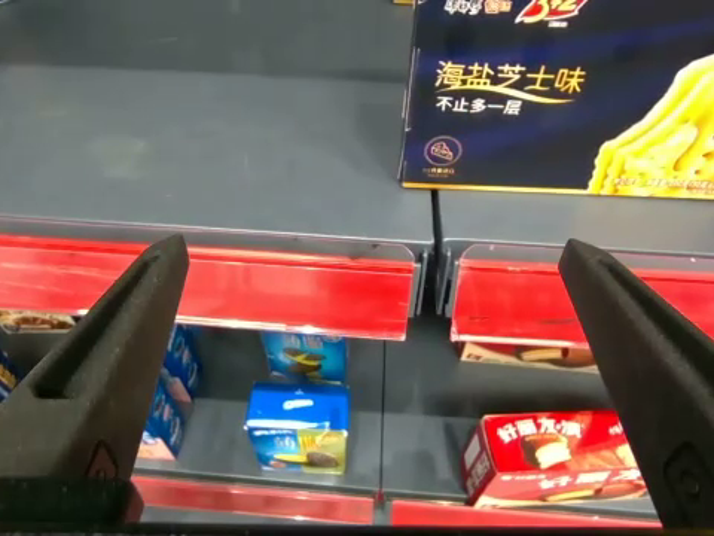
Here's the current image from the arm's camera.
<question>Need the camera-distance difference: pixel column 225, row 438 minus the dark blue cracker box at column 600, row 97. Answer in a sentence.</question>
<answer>The front-to-back separation from the dark blue cracker box at column 600, row 97 back to pixel column 225, row 438 is 13.8 inches.</answer>
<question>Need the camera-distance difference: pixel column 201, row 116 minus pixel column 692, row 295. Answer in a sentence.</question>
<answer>The front-to-back separation from pixel column 692, row 295 back to pixel column 201, row 116 is 2.6 inches.</answer>
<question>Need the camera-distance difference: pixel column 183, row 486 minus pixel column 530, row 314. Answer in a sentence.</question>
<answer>The front-to-back separation from pixel column 530, row 314 back to pixel column 183, row 486 is 11.8 inches.</answer>
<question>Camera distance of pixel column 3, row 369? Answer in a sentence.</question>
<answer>The distance from the camera to pixel column 3, row 369 is 19.1 inches.</answer>
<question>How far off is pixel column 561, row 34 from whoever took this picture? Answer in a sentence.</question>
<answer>The scene depth at pixel column 561, row 34 is 7.1 inches.</answer>
